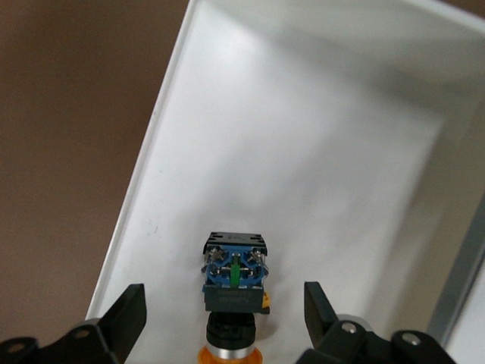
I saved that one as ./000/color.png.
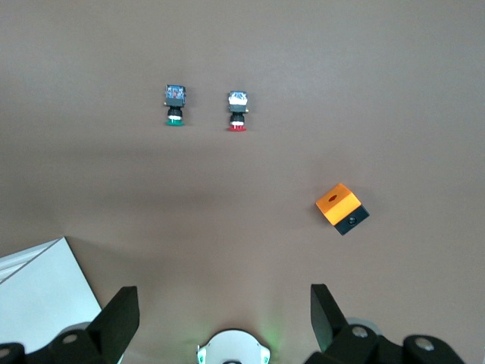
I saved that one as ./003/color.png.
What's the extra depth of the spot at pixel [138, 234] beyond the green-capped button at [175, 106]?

roughly 0.101 m

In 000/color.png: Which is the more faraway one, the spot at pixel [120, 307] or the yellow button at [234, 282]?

the yellow button at [234, 282]

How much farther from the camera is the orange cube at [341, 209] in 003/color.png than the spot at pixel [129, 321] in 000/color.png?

0.462 m

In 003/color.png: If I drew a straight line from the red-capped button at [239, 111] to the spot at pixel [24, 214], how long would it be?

roughly 0.547 m

